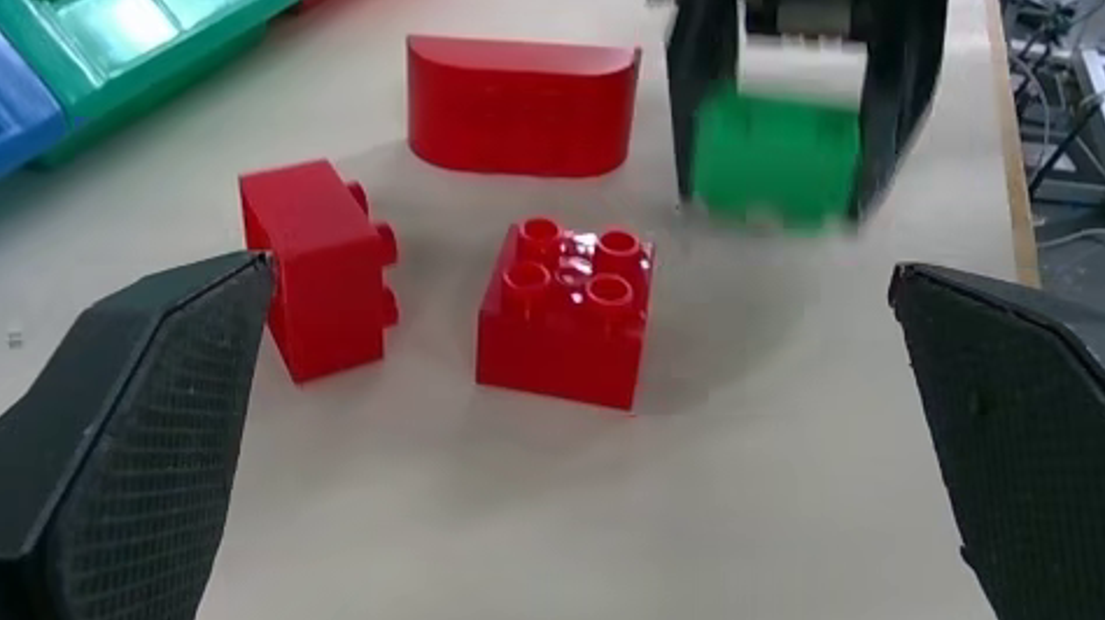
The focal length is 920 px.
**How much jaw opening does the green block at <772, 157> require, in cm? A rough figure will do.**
3 centimeters

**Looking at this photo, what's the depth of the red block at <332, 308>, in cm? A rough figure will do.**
18 centimeters

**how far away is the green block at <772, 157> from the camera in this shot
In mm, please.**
201 millimeters

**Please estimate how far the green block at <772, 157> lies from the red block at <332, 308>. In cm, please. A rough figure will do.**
10 centimeters

